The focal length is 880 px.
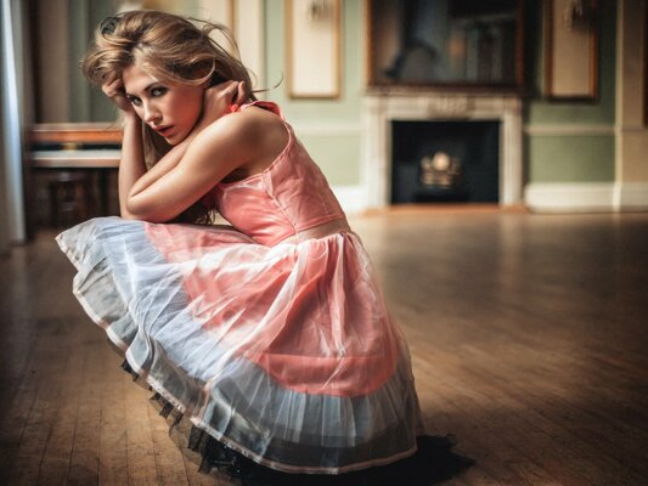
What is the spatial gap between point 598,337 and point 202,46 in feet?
6.08

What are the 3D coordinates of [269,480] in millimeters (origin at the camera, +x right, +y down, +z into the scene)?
(-92, 399, 1474)

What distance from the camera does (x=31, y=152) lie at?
722cm

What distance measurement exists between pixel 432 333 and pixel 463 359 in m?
0.40

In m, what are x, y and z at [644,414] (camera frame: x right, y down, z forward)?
(0.71, 0.38, 1.94)

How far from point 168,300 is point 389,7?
313 inches

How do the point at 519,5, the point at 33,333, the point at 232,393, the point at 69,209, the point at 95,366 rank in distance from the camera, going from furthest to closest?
the point at 519,5 > the point at 69,209 > the point at 33,333 > the point at 95,366 > the point at 232,393

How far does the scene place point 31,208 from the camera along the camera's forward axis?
672 centimetres

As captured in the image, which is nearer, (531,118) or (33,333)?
(33,333)

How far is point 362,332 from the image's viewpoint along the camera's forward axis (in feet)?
4.90

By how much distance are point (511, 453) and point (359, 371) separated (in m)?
0.42

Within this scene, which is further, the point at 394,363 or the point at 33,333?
the point at 33,333

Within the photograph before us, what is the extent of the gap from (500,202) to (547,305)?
604 cm

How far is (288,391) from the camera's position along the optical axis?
1.40 m

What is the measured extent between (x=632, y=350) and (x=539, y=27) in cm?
733

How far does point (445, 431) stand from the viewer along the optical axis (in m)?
1.84

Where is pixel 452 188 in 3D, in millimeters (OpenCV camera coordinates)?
(1380, -579, 9413)

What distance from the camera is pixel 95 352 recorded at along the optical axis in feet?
8.92

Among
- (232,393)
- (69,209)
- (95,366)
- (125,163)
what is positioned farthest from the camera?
(69,209)

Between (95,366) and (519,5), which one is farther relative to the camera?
(519,5)

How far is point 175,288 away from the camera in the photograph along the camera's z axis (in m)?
1.45

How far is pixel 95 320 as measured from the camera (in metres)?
1.49

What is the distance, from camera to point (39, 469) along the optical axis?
1624 millimetres
